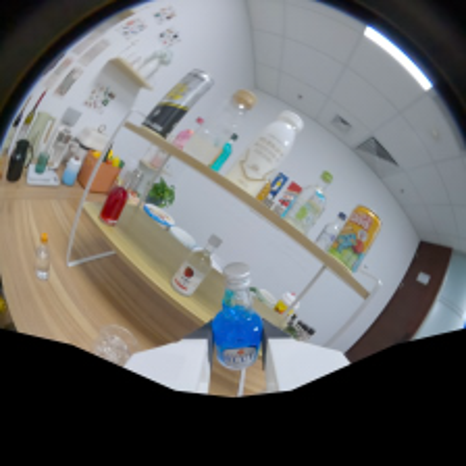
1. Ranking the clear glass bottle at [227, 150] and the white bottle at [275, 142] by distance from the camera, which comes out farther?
My answer is the clear glass bottle.
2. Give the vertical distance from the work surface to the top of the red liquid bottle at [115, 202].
Its top is 226 mm up.
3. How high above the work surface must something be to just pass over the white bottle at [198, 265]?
It reaches 251 mm.
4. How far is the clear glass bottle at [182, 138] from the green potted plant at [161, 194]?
Estimated: 1168 mm.
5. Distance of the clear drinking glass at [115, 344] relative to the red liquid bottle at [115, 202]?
~231 mm
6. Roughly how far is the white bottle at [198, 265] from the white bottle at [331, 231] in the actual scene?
About 251 mm.
